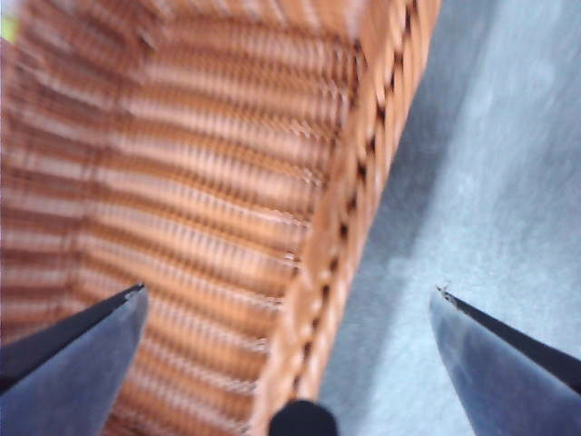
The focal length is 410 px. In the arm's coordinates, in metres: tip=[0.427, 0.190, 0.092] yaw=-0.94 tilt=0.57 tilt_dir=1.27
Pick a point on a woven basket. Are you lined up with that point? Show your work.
Woven basket: at (198, 147)
Going straight down, the gripper lands at: (317, 289)
Offset right in the picture ~ -0.082 m
Offset up in the picture ~ 0.070 m
Picture right, in the arm's axes = (cos(yaw), sin(yaw)) = (cos(-0.94), sin(-0.94)) = (0.590, -0.808)
Picture up, in the arm's axes = (-sin(yaw), cos(yaw)) = (0.808, 0.590)
Move = offset right * picture right + offset up * picture up = -0.082 * (0.590, -0.808) + 0.070 * (0.808, 0.590) = (0.008, 0.108) m
New position = tip + move = (0.427, 0.190) + (0.008, 0.108) = (0.435, 0.298) m
Length of the move = sqrt(0.008**2 + 0.108**2) = 0.108 m
Lined up (within 0.02 m)? 0.108 >= 0.02, so no
